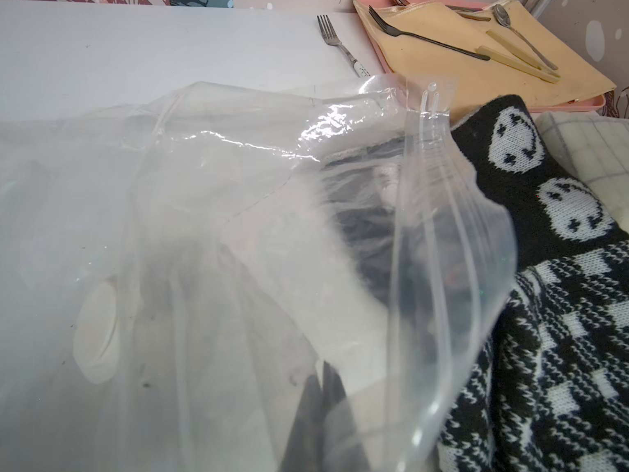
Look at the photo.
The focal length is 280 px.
The black-and-white knit scarf seen at [588, 329] has a depth from the camera of 0.210 metres.
The camera is separated from the spot at pixel [276, 17] by 0.399 metres.
Of the spot at pixel [52, 273] and the spot at pixel [558, 145], the more remote from the camera is the spot at pixel [558, 145].
Of the two, the spot at pixel [608, 279] and the spot at pixel [412, 51], the farther is the spot at pixel [412, 51].
The spot at pixel [605, 133] lies at roughly 0.313 metres from the camera.
Relative to the camera, the spot at pixel [162, 33] sits at a depth of 0.342 metres.
